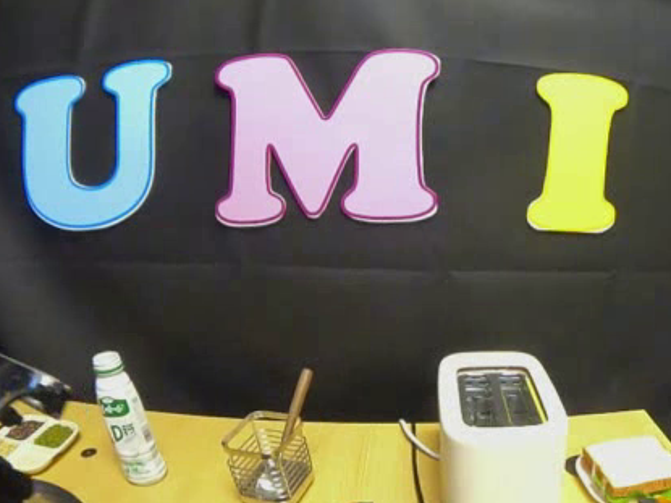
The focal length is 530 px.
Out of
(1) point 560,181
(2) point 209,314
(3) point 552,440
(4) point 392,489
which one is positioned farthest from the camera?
(2) point 209,314

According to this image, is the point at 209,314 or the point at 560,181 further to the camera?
the point at 209,314

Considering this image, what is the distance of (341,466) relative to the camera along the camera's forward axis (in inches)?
26.13

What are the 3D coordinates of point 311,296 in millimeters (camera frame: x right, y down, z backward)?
(-43, 86, -891)

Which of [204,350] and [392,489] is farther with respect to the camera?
[204,350]

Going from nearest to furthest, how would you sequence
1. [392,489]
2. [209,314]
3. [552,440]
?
[552,440] < [392,489] < [209,314]

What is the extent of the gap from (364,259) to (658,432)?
559 millimetres

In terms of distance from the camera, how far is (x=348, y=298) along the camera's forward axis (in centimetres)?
88.4

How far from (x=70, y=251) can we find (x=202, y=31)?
50.7cm

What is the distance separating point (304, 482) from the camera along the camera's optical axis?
60.4 cm

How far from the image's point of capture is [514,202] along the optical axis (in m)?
0.83

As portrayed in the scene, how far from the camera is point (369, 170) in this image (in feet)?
2.76

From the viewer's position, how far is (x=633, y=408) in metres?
0.86

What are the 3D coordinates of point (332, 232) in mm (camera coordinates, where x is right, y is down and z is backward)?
(-6, -36, -867)

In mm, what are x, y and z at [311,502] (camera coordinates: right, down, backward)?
(-52, 349, -584)

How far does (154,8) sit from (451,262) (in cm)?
76.8

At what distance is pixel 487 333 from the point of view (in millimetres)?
871

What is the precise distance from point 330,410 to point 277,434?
0.953 ft

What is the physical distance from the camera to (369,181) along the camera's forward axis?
0.84 meters

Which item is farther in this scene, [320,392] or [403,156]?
[320,392]

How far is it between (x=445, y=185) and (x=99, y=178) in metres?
0.63

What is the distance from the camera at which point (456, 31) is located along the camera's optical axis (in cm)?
78.6

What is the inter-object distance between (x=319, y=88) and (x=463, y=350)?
1.863 ft
